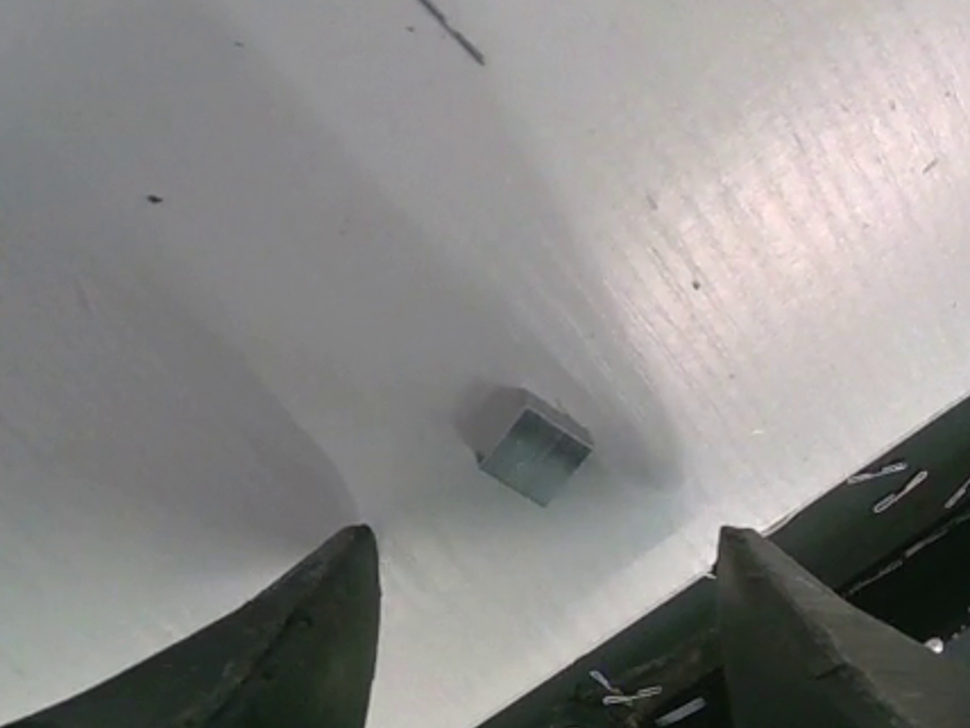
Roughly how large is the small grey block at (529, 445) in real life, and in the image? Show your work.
Real span ≈ 1.6 cm
Edge pixels: (484, 418), (571, 471)
Span in the image = √((571 − 484)² + (471 − 418)²) = 102 px
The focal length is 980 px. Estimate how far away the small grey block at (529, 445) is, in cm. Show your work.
Distance = focal length × real span / span in the image = 980 × 1.6 / 102 = 15.4 cm
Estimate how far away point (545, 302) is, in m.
0.14
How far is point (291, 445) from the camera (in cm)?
14.6
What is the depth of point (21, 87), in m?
0.12
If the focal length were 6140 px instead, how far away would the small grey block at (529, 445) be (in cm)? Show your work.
Distance = focal length × real span / span in the image = 6140 × 1.6 / 102 = 96.3 cm
